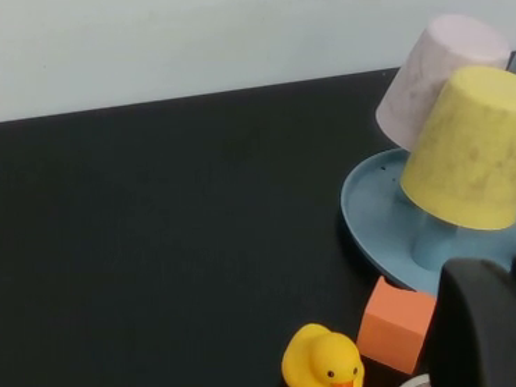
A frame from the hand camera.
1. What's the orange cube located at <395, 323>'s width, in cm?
3.4 cm.
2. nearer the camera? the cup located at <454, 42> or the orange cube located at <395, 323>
The orange cube.
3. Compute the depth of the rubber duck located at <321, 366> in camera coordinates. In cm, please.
46.6 cm.
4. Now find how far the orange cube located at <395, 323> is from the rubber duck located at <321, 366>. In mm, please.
56 mm.
